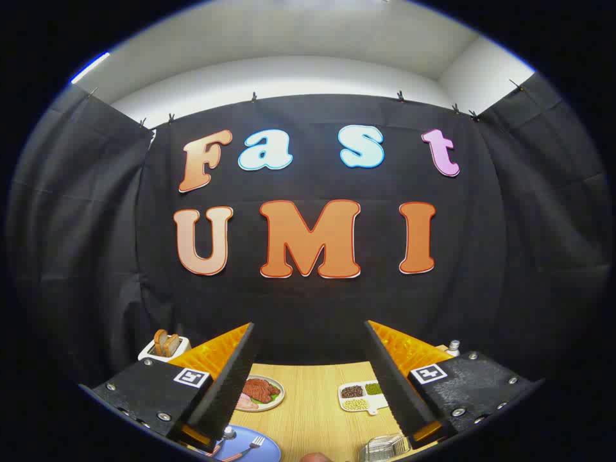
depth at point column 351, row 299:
71.5 cm.
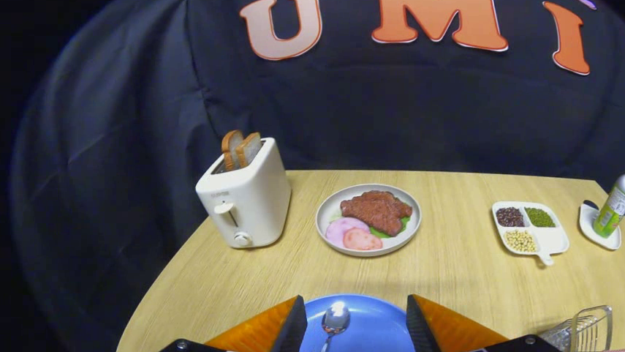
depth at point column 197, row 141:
85.3 cm.
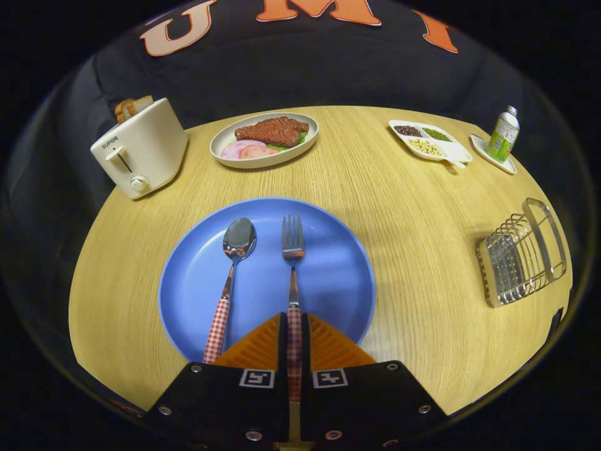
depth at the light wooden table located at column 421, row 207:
23.3 cm.
